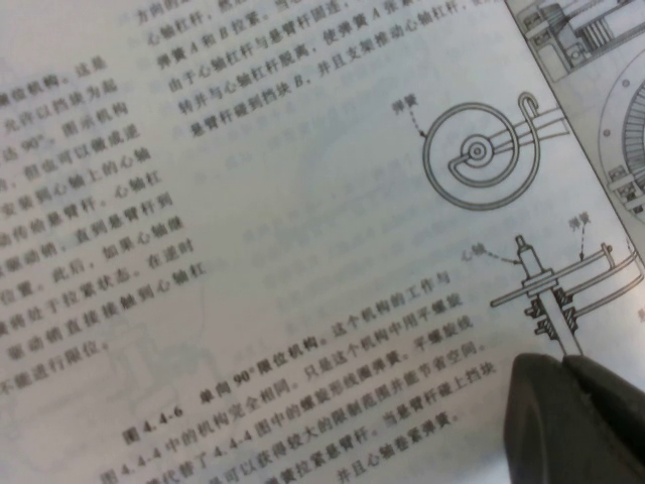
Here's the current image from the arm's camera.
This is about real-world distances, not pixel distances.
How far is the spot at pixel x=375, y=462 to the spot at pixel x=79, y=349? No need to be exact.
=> It comes to 6 cm.
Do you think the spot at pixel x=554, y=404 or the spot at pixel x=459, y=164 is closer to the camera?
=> The spot at pixel x=554, y=404 is nearer.
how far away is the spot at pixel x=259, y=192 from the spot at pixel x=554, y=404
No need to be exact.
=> Looks like 8 cm.
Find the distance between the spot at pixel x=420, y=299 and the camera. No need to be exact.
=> The depth is 14 cm.
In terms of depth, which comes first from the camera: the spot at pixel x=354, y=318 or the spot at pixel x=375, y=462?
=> The spot at pixel x=375, y=462 is closer.
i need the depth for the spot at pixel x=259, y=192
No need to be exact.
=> Somewhere near 14 cm.
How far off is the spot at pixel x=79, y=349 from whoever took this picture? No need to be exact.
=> Depth: 12 cm.
